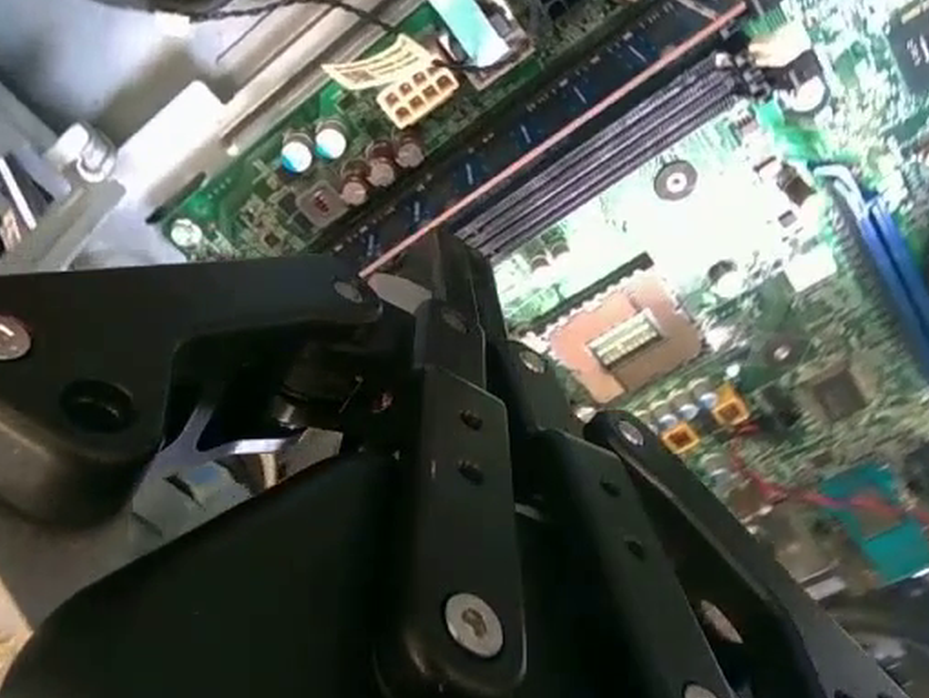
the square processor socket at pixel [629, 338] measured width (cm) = 3.8
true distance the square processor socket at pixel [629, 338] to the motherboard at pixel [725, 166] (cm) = 5.9
